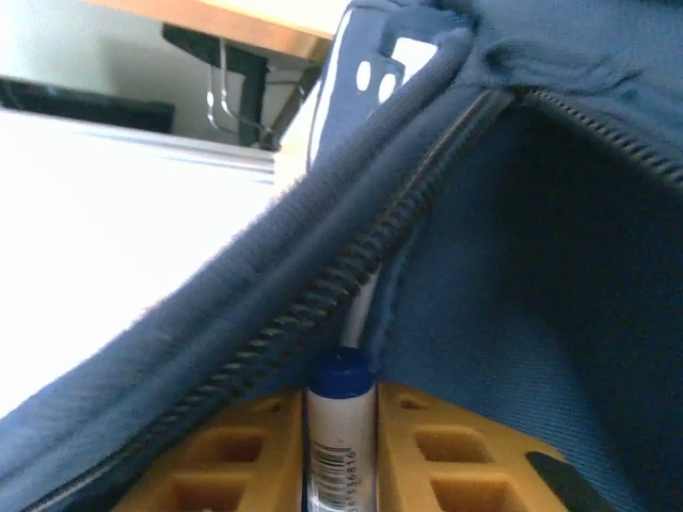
1. Any idea how far the pen at (342,453) is from the spot at (247,416) in m? Roughly is fine.
0.02 meters
2. Any idea how far the spot at (90,286) is from the spot at (505,434)?
[A] 0.61 meters [B] 0.99 meters
[A]
3. Any idea how far the spot at (352,371) is from the spot at (490,452) in m? Roughly is fine.
0.03 meters
4. Any idea how far the spot at (361,371) is from the spot at (24,335)?
[A] 0.28 meters [B] 0.41 meters [C] 0.60 meters [D] 0.88 meters
[C]
